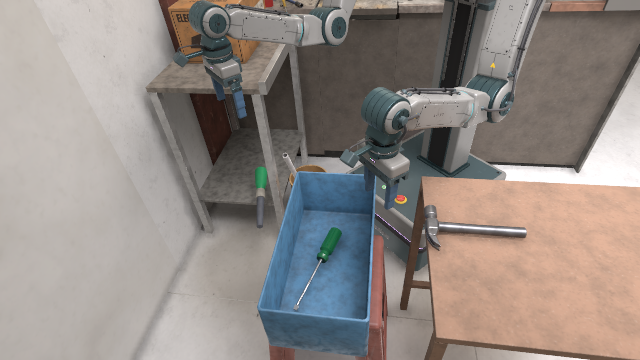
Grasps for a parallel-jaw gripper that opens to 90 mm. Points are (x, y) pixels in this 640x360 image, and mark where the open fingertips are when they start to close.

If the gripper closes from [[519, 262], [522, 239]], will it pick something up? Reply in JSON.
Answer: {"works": false, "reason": "finger_hits_object"}

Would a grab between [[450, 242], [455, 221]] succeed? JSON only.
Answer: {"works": true}

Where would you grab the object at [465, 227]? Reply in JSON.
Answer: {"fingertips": [[455, 242], [459, 221]]}

